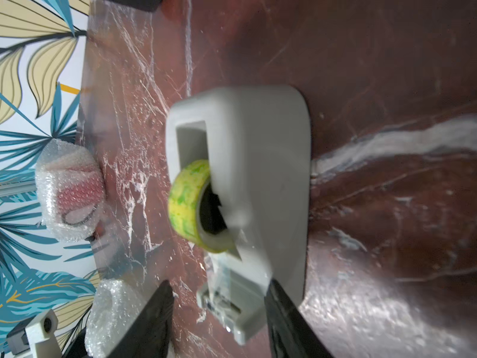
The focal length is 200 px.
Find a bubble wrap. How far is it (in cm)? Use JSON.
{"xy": [68, 173], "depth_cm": 35.8}
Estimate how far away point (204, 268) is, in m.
0.193
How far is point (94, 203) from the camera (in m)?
0.409
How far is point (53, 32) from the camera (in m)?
0.330
